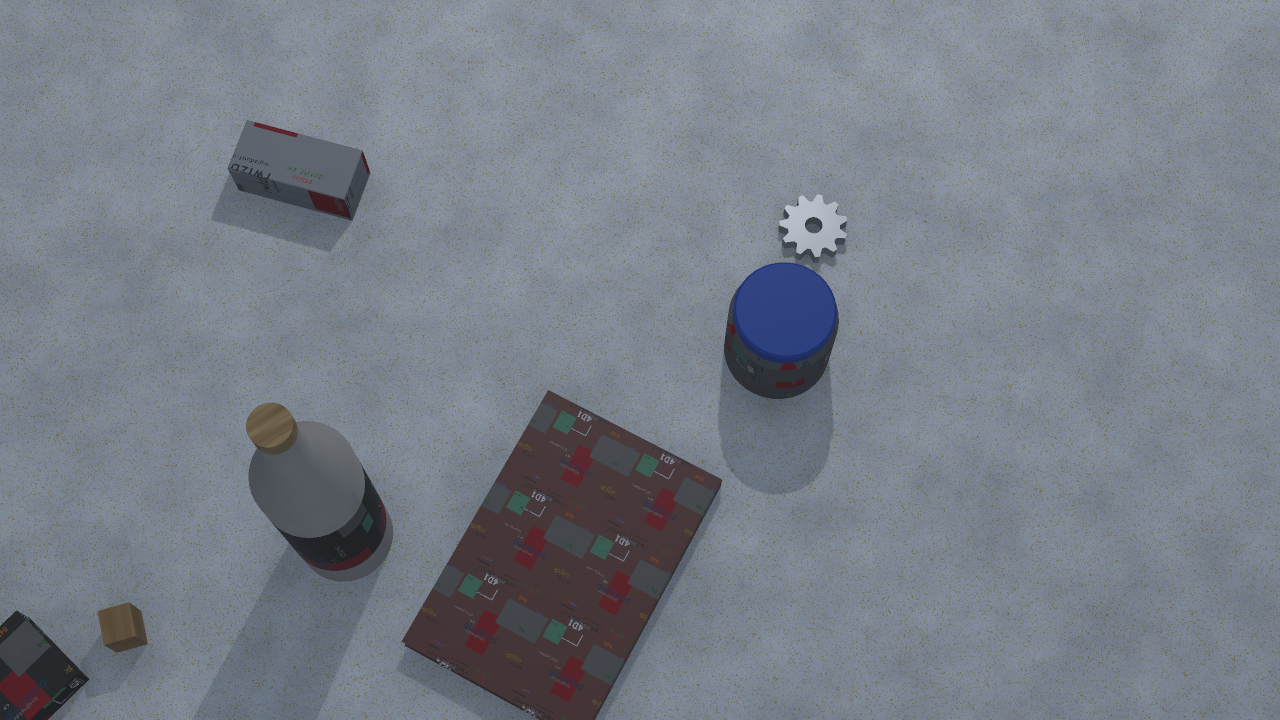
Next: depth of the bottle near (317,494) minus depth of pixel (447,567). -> Approx. -0.18 m.
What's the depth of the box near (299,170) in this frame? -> Approx. 1.45 m.
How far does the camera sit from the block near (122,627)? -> Approx. 1.33 m.
